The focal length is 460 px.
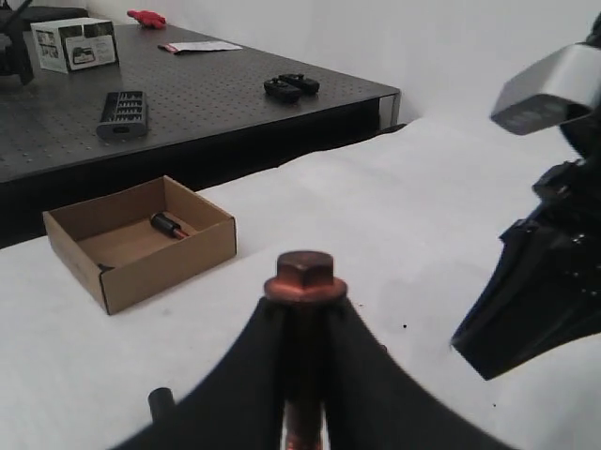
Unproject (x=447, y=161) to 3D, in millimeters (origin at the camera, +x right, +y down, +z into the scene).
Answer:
(245, -73, 778)

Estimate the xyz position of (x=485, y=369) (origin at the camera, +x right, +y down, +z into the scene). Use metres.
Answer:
(0.094, 0.084, 0.239)

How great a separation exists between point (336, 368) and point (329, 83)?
94.9 centimetres

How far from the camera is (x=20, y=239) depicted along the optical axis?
0.55 metres

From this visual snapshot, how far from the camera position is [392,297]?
46.7 centimetres

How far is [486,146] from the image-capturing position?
83.9 cm

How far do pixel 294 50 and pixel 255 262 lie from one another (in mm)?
793

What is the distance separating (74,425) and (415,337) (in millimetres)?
280

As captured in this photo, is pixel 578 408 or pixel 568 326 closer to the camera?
pixel 568 326

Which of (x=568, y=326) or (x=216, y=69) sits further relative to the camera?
(x=216, y=69)

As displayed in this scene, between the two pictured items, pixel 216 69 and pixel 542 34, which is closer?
pixel 542 34

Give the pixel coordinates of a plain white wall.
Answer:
(376, 38)

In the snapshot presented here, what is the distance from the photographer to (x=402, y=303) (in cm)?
46.0

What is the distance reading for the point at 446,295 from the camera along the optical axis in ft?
1.55

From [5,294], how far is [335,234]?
13.84 inches

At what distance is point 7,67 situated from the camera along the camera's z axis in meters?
0.85

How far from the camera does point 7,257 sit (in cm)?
50.6

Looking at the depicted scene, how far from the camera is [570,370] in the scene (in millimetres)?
389
